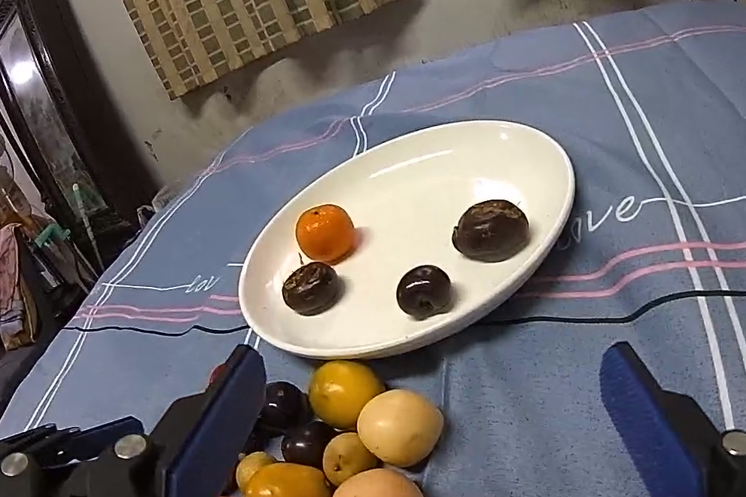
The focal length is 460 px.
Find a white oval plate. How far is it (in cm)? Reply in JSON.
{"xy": [443, 184], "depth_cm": 38.3}
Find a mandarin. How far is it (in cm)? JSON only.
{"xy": [326, 231], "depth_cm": 34.1}
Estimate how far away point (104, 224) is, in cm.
147.8
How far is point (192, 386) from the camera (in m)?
0.29
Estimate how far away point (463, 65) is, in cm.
61.7
